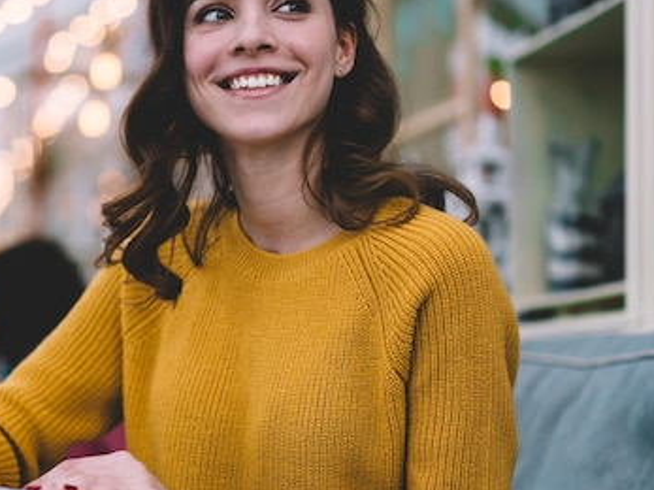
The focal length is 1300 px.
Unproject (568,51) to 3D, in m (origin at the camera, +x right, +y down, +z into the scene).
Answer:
(0.52, -0.42, 2.87)

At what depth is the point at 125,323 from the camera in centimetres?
162

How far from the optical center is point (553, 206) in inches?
112

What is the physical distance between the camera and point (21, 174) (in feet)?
30.5

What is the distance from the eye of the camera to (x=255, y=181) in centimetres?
159

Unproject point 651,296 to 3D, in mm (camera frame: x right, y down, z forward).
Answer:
(538, 87, 2209)

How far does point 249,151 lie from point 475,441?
50 centimetres

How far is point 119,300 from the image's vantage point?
5.44 feet

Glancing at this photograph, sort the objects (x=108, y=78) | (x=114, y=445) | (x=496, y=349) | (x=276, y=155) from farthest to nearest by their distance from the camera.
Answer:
(x=108, y=78) > (x=114, y=445) > (x=276, y=155) > (x=496, y=349)

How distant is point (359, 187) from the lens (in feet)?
5.02

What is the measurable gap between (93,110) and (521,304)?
11.1 ft

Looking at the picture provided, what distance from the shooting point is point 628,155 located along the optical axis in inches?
90.3

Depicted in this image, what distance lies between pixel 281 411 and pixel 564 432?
73cm

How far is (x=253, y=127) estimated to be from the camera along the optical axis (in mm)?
1565

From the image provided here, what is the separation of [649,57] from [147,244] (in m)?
1.02

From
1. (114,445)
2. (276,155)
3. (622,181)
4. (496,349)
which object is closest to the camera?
(496,349)

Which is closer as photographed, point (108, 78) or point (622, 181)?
point (622, 181)

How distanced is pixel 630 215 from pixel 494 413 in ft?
3.36

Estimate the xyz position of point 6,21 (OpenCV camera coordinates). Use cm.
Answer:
(-193, -135, 780)

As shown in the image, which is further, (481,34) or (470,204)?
(481,34)

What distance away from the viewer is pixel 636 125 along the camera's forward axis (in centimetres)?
226

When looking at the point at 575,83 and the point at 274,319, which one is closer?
the point at 274,319

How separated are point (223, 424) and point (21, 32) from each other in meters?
8.51
